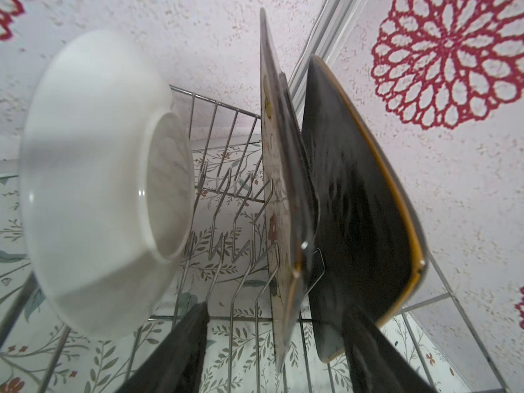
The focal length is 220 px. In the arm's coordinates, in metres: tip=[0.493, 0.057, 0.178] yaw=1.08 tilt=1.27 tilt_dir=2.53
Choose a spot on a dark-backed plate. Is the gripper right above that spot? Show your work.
Dark-backed plate: pixel (371, 243)
Spot straight below the gripper: (212, 375)
Gap right in the image: about 0.044 m
Gap up in the image: about 0.029 m
Image right, in the arm's axes = (cos(yaw), sin(yaw)) = (cos(1.08), sin(1.08)) = (0.471, 0.882)
Image up, in the arm's axes = (-sin(yaw), cos(yaw)) = (-0.882, 0.471)
Move = gap right * image right + gap up * image up = 0.044 * (0.471, 0.882) + 0.029 * (-0.882, 0.471) = (-0.005, 0.052) m
New position = tip + move = (0.493, 0.057) + (-0.005, 0.052) = (0.488, 0.109) m
Distance to move = sqrt((-0.005)^2 + 0.052^2) = 0.052 m
Lined up (within 0.02 m)? 0.052 >= 0.02, so no
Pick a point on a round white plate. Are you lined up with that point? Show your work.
Round white plate: pixel (107, 168)
Spot straight below the gripper: (212, 375)
Gap right in the image: about -0.087 m
Gap up in the image: about 0.052 m
Image right, in the arm's axes = (cos(yaw), sin(yaw)) = (cos(1.08), sin(1.08)) = (0.471, 0.882)
Image up, in the arm's axes = (-sin(yaw), cos(yaw)) = (-0.882, 0.471)
Move = gap right * image right + gap up * image up = -0.087 * (0.471, 0.882) + 0.052 * (-0.882, 0.471) = (-0.087, -0.052) m
New position = tip + move = (0.493, 0.057) + (-0.087, -0.052) = (0.406, 0.005) m
Distance to move = sqrt((-0.087)^2 + (-0.052)^2) = 0.101 m
Lined up (within 0.02 m)? 0.101 >= 0.02, so no
